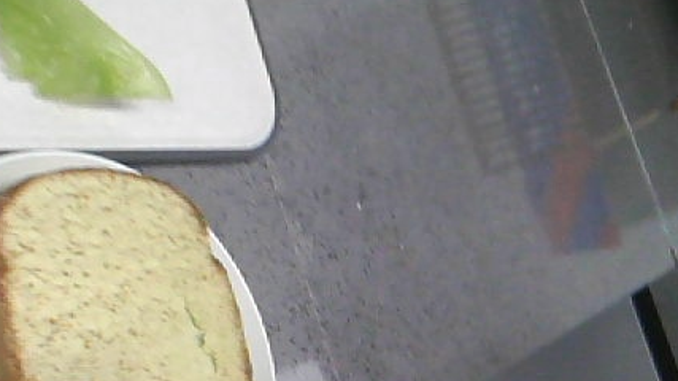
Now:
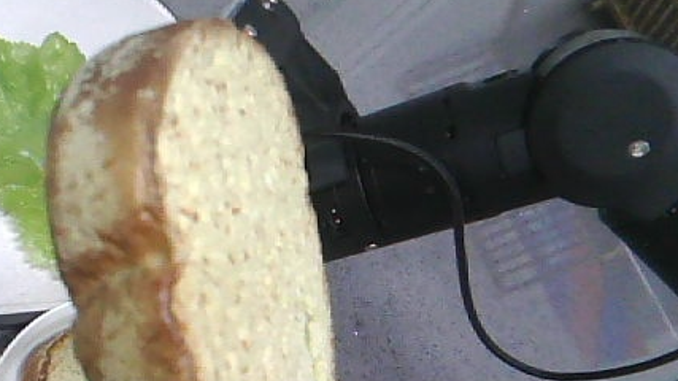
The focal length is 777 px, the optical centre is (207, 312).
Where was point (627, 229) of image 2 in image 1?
moved
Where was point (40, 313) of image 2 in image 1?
out of view
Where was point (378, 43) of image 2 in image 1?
out of view
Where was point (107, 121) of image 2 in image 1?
moved
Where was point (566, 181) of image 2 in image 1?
moved
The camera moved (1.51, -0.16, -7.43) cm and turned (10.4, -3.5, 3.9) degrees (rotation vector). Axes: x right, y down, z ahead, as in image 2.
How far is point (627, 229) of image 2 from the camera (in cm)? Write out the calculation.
Same point in image 1: it moved, so can't triangulate
Depth ≈ 30.5 cm
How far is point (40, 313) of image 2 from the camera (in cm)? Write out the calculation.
Same point in image 1: out of view, so can't triangulate
Depth ≈ 39.1 cm
